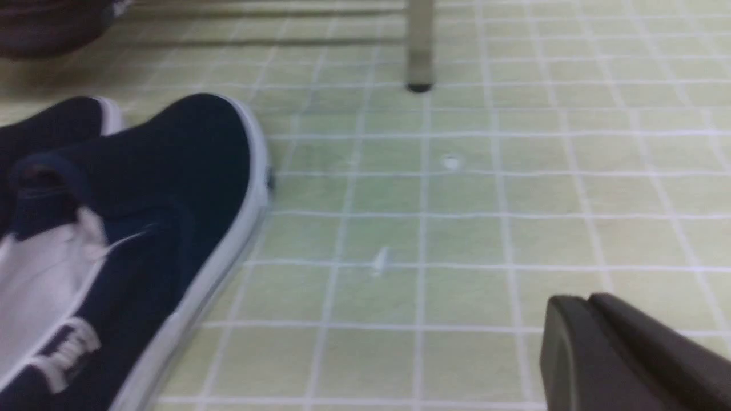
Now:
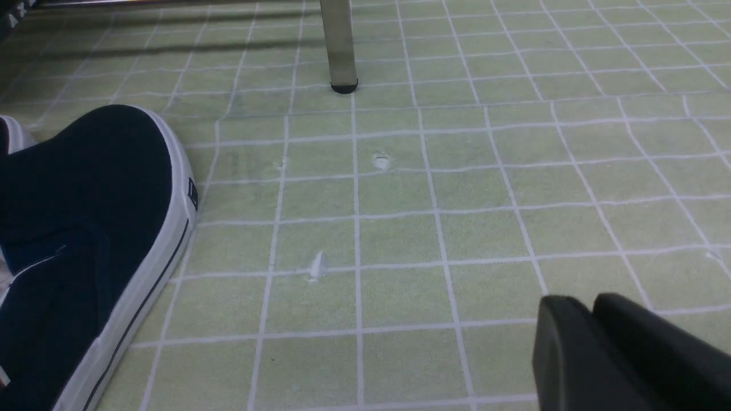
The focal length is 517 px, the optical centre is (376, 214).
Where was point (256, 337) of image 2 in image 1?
[319, 325]
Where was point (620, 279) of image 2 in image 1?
[693, 296]
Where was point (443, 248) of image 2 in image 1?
[509, 252]
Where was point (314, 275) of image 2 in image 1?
[378, 269]
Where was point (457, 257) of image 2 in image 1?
[522, 261]
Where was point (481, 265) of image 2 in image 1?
[547, 272]
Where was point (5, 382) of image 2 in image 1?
[96, 346]
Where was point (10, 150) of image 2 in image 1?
[109, 131]
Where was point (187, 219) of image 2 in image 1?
[262, 206]
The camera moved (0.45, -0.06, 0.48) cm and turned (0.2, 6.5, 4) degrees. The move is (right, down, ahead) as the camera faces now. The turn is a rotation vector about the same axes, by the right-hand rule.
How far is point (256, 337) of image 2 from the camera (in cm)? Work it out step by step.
Match in image 1: (319, 325)
Lens distortion: small
With the camera's turn undone = (319, 325) rotated by (-0.2, -6.5, -4) degrees = (267, 335)
Parallax in x = 267 - 256 = 11 px
Pixels from centre = 267 - 376 = -109 px
Depth = (focal length · move right - pixels from centre · move ahead) / parallax = (517 · 0.45 - (-109) · 0.48) / 11 = (232.65 - (-52.32)) / 11 = 284.97 / 11 = 25.9 cm
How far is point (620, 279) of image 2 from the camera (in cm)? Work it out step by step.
Match in image 1: (693, 296)
Lens distortion: small
With the camera's turn undone = (693, 296) rotated by (-0.2, -6.5, -4) degrees = (622, 274)
Parallax in y = 274 - 279 = -5 px, too small to triangulate
Depth by eye ≈ 27.2 cm
